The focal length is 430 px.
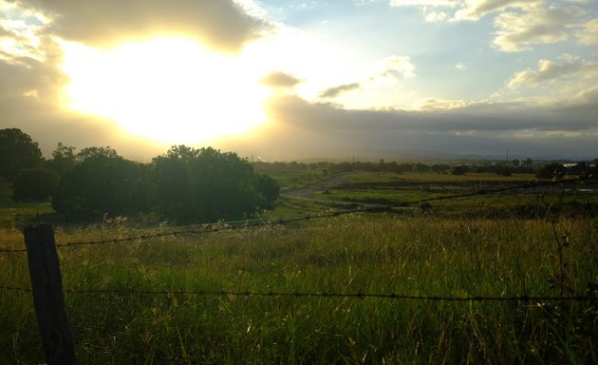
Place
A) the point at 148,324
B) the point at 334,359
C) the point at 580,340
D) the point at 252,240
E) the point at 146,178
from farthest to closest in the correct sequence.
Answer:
the point at 146,178
the point at 252,240
the point at 148,324
the point at 334,359
the point at 580,340

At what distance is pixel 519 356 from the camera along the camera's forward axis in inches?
121

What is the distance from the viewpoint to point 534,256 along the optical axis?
18.0 ft

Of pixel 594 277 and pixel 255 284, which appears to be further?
pixel 255 284

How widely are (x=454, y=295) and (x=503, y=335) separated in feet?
2.77

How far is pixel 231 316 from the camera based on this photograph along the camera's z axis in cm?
448

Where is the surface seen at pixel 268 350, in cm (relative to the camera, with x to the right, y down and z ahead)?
(-27, 148, 377)

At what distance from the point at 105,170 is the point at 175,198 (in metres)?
18.1

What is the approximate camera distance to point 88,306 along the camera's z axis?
17.3 ft

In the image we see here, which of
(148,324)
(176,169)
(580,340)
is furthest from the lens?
(176,169)

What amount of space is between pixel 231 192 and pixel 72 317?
37.5 meters

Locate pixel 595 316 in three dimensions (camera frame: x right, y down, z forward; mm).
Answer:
(2004, 907, 2889)

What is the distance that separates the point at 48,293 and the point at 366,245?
5.87 metres

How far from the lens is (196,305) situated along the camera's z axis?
198 inches

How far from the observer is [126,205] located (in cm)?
5366

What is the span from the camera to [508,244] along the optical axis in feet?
21.4

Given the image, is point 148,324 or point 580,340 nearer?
point 580,340

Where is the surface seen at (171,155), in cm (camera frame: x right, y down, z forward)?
(-1289, -273, 4319)

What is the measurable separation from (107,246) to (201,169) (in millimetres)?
34408

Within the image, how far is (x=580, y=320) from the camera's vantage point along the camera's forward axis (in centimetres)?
281

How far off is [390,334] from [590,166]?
237cm

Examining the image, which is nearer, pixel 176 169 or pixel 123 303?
pixel 123 303

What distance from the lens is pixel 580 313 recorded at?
3.39 metres
